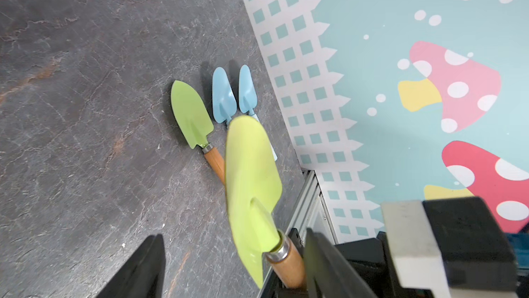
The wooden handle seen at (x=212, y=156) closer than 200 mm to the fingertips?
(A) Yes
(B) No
(B) No
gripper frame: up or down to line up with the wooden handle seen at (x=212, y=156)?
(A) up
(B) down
(B) down
